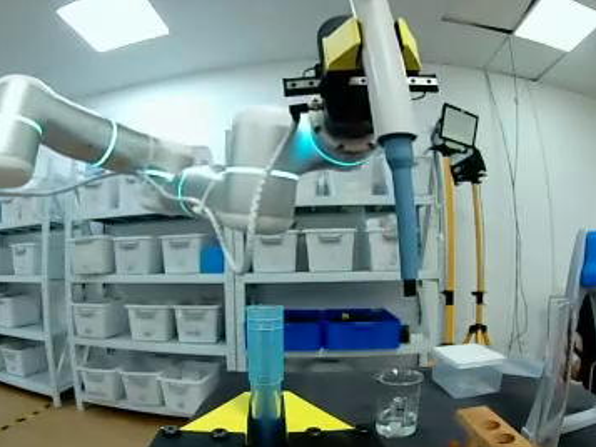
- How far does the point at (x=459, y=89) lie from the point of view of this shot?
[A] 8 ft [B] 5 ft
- A
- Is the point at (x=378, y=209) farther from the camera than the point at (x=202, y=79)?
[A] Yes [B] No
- B
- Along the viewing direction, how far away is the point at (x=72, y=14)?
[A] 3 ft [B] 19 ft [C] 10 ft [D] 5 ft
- D
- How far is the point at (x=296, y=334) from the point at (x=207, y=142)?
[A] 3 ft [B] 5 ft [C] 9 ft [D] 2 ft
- B
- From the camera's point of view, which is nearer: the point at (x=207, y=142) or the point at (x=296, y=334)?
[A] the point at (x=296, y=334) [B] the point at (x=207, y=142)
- A
